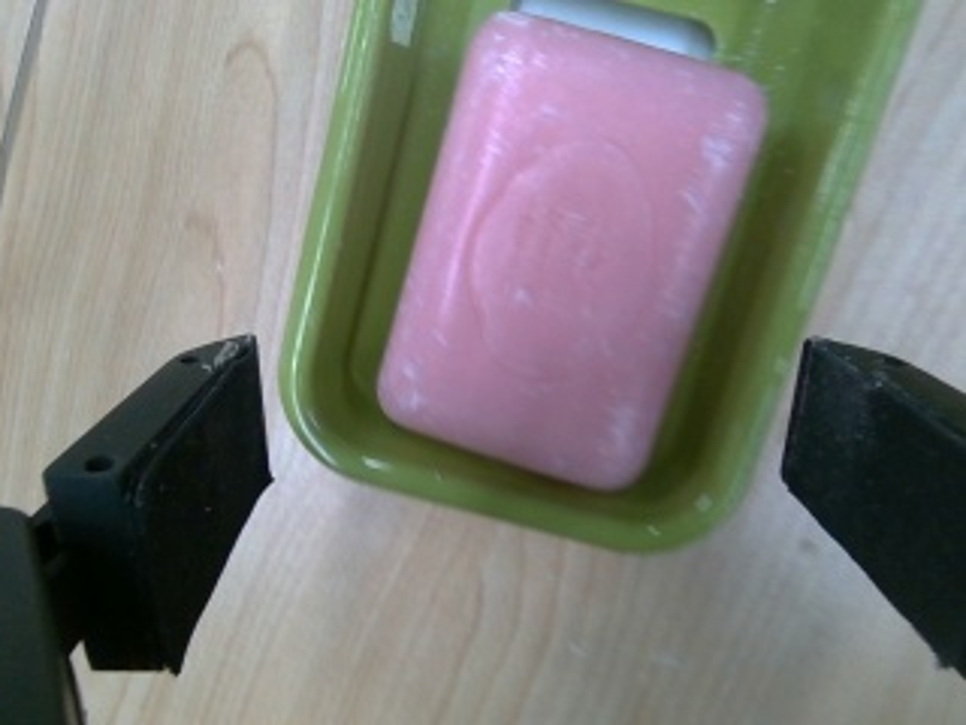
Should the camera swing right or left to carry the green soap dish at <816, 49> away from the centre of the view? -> left
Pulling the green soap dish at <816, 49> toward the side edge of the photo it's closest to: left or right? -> right
